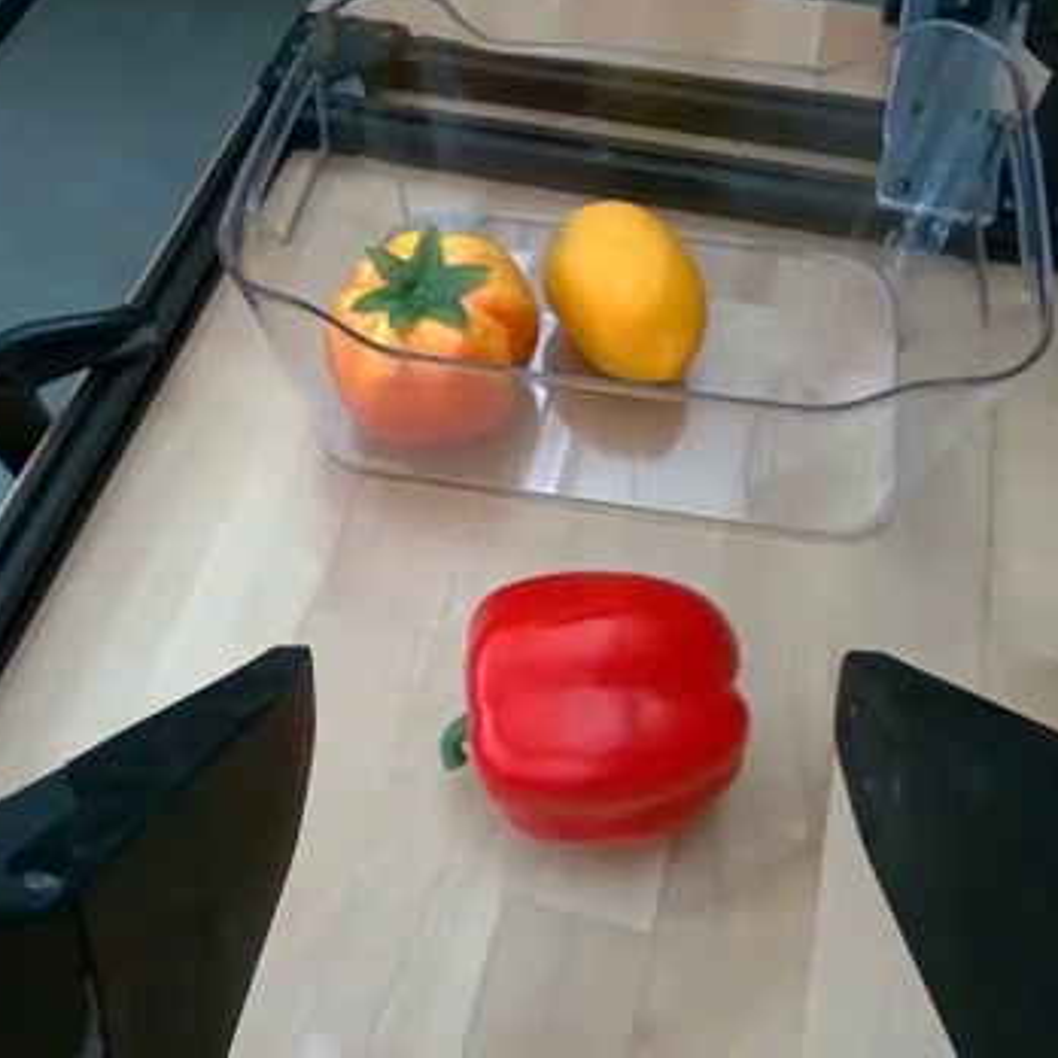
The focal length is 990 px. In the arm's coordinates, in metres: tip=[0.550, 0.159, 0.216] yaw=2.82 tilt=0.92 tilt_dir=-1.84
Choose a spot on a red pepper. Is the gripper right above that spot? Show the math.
Red pepper: pixel (606, 703)
Spot straight below the gripper: (576, 981)
Offset right in the image ≈ 0.010 m
Offset up in the image ≈ 0.059 m
Image right, in the arm's axes = (cos(yaw), sin(yaw)) = (cos(2.82), sin(2.82)) = (-0.949, 0.316)
Image up, in the arm's axes = (-sin(yaw), cos(yaw)) = (-0.316, -0.949)
Move = offset right × image right + offset up × image up = 0.010 × (-0.949, 0.316) + 0.059 × (-0.316, -0.949) = (-0.028, -0.053) m
Target = tip + move = (0.550, 0.159) + (-0.028, -0.053) = (0.522, 0.106) m
Distance to move = √((-0.028)² + (-0.053)²) = 0.060 m
Lined up (within 0.02 m)? 0.060 ≥ 0.02, so no
